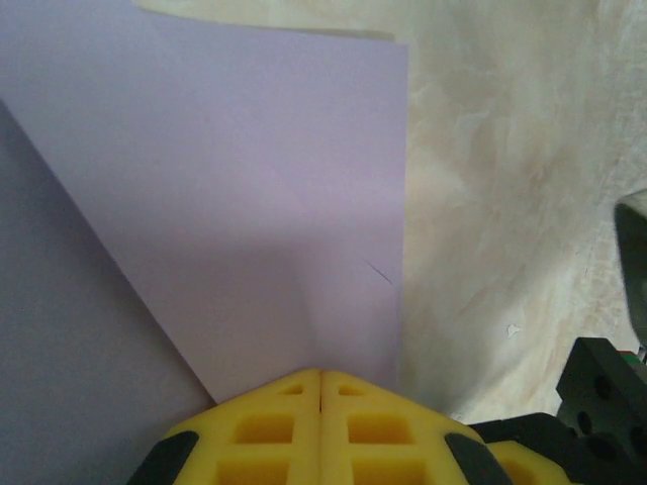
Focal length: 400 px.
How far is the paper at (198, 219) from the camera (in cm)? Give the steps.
Physical span ≈ 5.9 cm
Edges: (194, 371), (205, 24)
Span in pixels = √((205 - 194)² + (371 - 24)²) = 347 px
Depth = focal length · physical span / span in pixels = 400 · 5.9 / 347 = 6.8 cm
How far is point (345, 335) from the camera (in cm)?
10.0
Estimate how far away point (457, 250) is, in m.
0.132
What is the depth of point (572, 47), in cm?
17.1
